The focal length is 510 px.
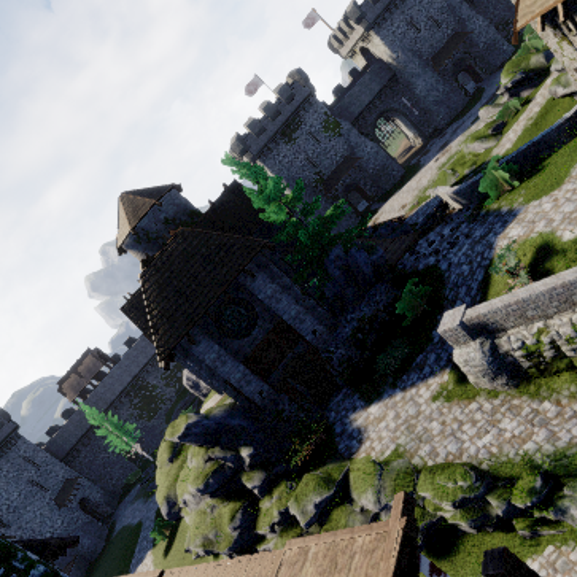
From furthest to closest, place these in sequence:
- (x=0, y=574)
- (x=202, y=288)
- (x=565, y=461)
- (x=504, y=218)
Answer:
1. (x=202, y=288)
2. (x=504, y=218)
3. (x=565, y=461)
4. (x=0, y=574)

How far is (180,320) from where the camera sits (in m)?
22.8

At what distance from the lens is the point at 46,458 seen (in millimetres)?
57470

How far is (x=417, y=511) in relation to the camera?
54.1ft

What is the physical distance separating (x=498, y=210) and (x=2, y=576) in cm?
1979

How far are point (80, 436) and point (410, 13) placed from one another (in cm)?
6402

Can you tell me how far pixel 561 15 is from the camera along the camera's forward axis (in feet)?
50.2

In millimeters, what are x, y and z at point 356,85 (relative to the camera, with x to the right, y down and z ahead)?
(8420, -24620, 63058)

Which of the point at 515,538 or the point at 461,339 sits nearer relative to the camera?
the point at 515,538

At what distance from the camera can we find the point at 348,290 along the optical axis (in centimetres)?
2401

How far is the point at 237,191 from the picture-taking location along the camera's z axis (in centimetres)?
3560

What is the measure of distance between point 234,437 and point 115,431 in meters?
38.3

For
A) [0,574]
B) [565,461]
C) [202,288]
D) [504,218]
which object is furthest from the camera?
[202,288]

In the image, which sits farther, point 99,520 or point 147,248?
point 99,520

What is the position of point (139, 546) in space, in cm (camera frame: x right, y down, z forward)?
(-1202, 2086, 4052)

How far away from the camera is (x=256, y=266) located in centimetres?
2321

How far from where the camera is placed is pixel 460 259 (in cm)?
2090

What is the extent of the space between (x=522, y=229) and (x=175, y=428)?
17700 millimetres

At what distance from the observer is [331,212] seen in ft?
87.2

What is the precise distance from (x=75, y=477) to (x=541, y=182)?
56.7m

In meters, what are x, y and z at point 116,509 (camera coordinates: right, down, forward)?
(-19.36, 25.09, 57.09)

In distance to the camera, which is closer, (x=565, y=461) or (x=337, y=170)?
(x=565, y=461)

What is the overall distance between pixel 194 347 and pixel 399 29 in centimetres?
5244
